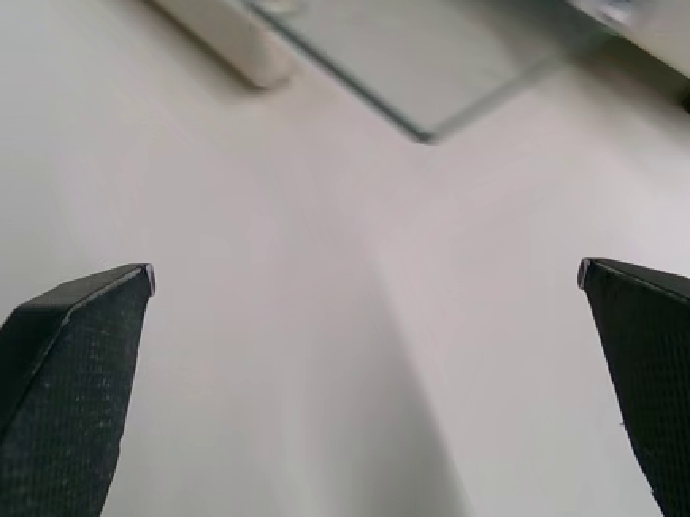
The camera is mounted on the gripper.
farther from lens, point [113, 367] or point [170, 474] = point [170, 474]
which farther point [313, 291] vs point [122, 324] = point [313, 291]
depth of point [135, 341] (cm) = 9.3
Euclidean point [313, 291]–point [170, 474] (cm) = 5.4
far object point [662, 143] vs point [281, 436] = point [662, 143]
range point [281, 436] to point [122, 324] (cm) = 4.7
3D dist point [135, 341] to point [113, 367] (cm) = 0.8
